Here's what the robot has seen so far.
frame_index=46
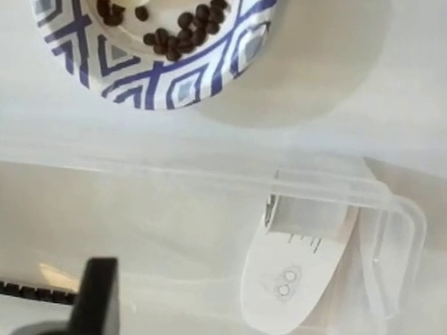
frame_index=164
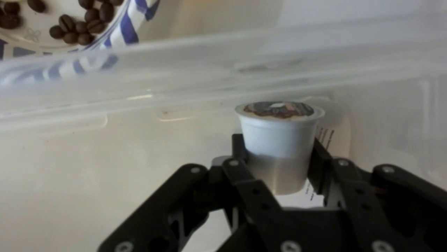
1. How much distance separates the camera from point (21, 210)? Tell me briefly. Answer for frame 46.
Roughly 51.4 centimeters.
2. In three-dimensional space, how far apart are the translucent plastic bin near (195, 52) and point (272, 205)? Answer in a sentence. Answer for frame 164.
I'd say 13.2 centimeters.
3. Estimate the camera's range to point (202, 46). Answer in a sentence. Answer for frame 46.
It's about 44.0 centimeters away.
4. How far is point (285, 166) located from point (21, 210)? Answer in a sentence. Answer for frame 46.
They're about 21.8 centimeters apart.
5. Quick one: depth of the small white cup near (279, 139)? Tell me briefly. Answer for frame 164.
Estimated at 13.7 centimeters.
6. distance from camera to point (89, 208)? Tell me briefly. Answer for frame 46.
Maybe 50.4 centimeters.
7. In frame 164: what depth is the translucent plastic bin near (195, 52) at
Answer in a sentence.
It's 18.5 centimeters away.
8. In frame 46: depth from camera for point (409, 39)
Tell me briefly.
Looks like 42.4 centimeters.
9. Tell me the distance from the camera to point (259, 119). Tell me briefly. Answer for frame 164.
Looks like 13.8 centimeters.
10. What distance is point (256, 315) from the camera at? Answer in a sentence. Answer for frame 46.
The depth is 49.0 centimeters.
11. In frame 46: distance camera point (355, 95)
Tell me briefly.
44.3 centimeters from the camera.
